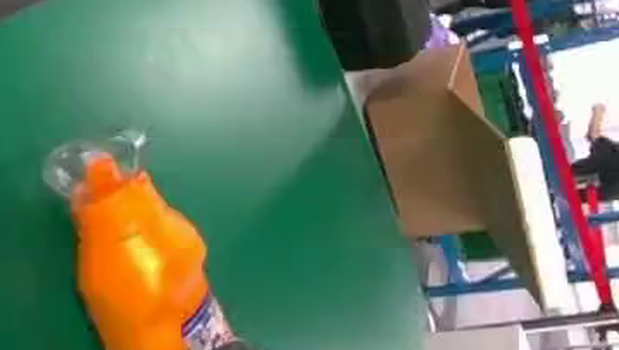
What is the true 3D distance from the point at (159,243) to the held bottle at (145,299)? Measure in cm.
3.2
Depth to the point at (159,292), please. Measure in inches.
16.9
